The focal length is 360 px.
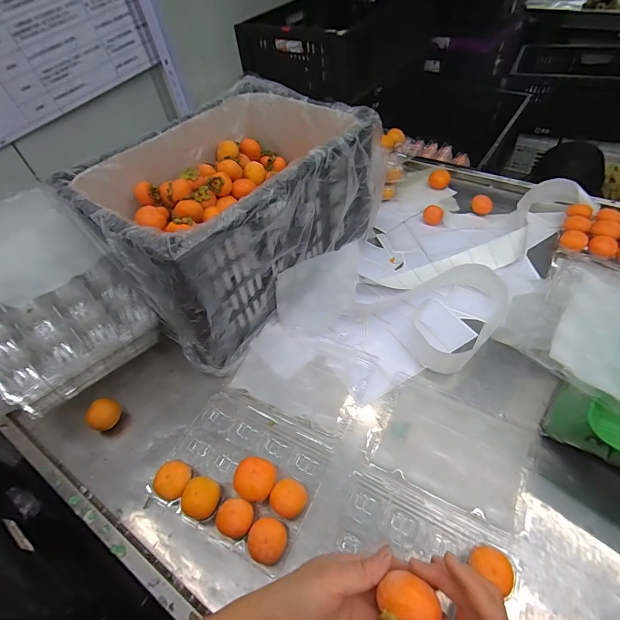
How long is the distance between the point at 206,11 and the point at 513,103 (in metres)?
1.14

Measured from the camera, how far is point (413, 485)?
0.50 meters

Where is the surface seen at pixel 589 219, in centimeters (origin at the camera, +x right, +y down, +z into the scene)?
(64.7, -21.0, 82.6)

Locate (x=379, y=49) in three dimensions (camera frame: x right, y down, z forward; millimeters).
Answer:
(225, -841, 1150)

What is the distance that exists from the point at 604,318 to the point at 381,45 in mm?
1100

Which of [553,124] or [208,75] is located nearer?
[208,75]

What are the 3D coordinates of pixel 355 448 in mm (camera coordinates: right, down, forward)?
(70, 210, 543)

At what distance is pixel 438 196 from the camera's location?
37.20 inches

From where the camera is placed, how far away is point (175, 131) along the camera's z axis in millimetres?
720

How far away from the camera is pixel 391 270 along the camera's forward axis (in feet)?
2.60

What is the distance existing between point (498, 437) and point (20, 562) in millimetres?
647

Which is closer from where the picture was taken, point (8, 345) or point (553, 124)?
point (8, 345)

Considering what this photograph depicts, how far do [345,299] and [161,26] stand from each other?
2.881 feet

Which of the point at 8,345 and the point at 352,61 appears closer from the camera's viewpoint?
the point at 8,345

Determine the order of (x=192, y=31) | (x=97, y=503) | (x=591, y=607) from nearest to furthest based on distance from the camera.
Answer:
(x=591, y=607)
(x=97, y=503)
(x=192, y=31)

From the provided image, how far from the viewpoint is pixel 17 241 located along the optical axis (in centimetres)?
60.7

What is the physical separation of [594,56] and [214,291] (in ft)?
7.22

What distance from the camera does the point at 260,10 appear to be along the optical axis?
1.22 meters

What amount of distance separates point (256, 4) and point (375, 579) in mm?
1552

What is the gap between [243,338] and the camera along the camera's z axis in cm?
66.6

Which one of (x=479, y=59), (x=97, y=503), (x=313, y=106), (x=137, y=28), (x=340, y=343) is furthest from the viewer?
(x=479, y=59)

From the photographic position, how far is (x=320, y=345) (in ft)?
2.19

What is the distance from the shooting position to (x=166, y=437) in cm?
58.6
